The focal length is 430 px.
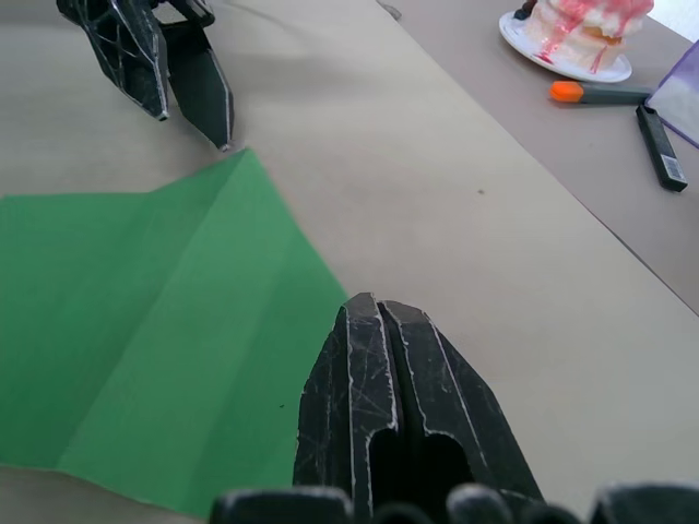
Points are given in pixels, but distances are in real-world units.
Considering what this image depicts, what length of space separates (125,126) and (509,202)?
0.660ft

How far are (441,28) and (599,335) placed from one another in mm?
306

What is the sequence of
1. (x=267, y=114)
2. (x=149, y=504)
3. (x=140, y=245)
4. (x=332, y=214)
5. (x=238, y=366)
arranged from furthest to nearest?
(x=267, y=114), (x=332, y=214), (x=140, y=245), (x=238, y=366), (x=149, y=504)

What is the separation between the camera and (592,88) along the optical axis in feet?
1.129

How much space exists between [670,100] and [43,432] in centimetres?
45.6

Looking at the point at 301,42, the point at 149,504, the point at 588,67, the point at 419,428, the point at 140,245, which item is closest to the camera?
the point at 419,428

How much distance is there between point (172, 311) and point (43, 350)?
39 millimetres

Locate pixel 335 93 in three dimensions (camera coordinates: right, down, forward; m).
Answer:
(-0.009, -0.103, 0.266)

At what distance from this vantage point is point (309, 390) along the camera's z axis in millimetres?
69

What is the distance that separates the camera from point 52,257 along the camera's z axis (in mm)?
155

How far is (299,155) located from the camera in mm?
218

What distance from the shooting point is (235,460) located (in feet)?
0.403

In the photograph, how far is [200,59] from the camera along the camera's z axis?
0.200m

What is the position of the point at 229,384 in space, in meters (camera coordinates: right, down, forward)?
(-0.038, 0.039, 0.135)

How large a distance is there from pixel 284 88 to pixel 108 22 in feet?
0.341

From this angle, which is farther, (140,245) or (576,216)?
(576,216)

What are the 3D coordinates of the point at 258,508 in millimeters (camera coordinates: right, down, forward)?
(-10, 27, 46)

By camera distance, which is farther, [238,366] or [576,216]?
[576,216]

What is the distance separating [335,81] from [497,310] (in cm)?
18.0

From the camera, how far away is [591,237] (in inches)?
9.25

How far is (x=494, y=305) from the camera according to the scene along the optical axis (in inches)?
7.28

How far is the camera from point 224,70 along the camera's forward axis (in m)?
0.253
